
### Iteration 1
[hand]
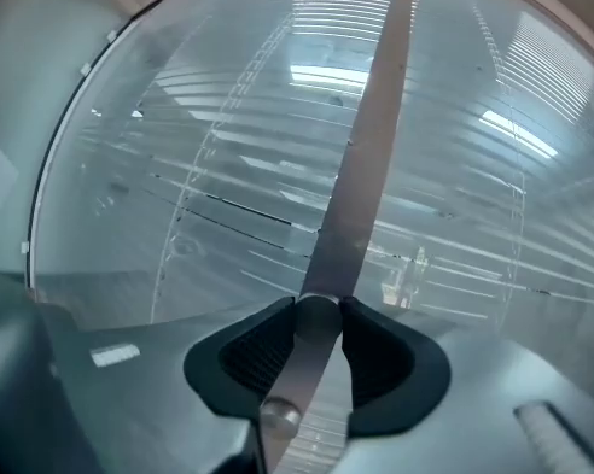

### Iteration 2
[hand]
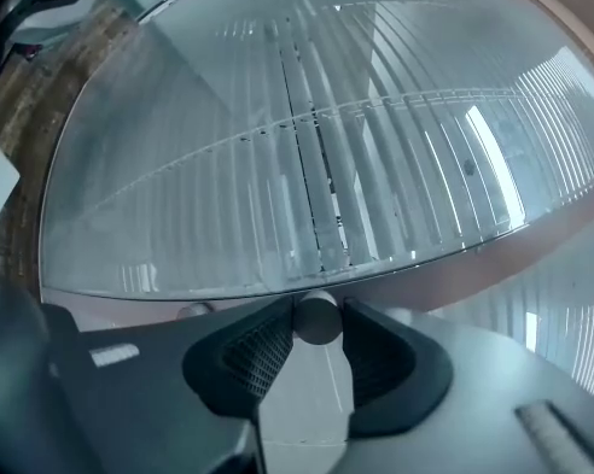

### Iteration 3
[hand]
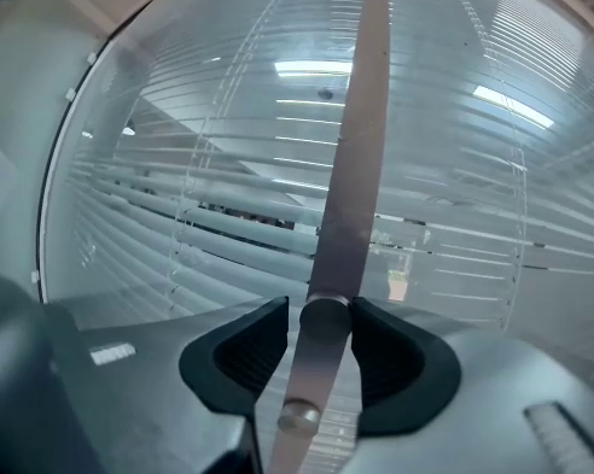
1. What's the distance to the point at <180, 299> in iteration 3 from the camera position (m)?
It's roughly 0.193 m from the lens.
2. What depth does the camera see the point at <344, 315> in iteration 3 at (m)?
Its depth is about 0.100 m.
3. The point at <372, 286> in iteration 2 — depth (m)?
The point at <372, 286> in iteration 2 sits about 0.109 m away.
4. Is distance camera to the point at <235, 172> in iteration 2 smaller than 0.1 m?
no
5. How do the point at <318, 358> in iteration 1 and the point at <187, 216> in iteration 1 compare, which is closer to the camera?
The point at <318, 358> in iteration 1, I think.
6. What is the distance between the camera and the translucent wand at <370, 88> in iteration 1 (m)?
About 0.100 m.
